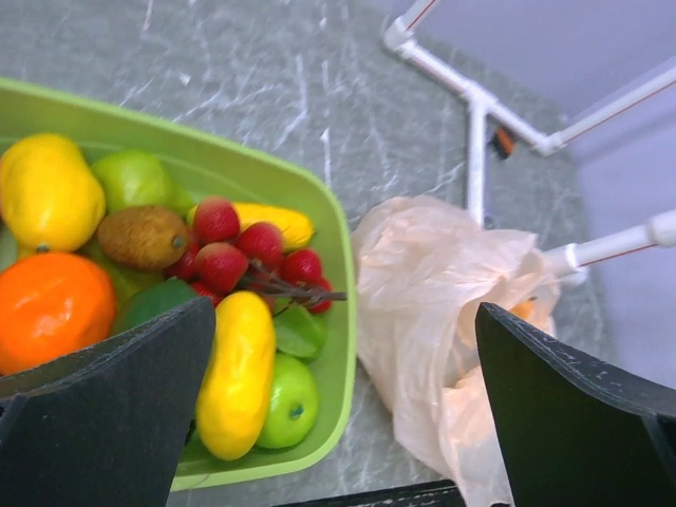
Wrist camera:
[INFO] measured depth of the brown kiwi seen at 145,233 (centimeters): 32.7
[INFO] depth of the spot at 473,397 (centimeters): 50.9
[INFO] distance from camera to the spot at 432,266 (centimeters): 39.1
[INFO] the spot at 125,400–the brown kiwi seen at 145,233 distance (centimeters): 25.2
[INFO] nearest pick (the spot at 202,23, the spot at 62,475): spot at 62,475
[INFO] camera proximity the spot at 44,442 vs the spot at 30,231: spot at 44,442
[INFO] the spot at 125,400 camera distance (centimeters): 9.6
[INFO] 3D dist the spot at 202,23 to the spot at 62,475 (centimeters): 57.5
